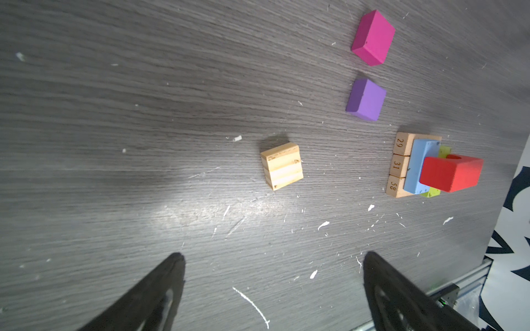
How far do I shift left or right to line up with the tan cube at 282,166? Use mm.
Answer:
It comes to 11 mm to the right.
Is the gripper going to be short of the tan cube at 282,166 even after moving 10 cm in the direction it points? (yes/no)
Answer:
no
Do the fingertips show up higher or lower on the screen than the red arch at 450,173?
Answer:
In the picture, the fingertips appear lower than the red arch at 450,173.
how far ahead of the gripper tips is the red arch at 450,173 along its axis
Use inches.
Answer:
3.9 in more.
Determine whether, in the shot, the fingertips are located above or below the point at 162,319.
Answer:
The fingertips appear above the point at 162,319 in the shot.
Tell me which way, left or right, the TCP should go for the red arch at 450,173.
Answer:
From what I can see, right.
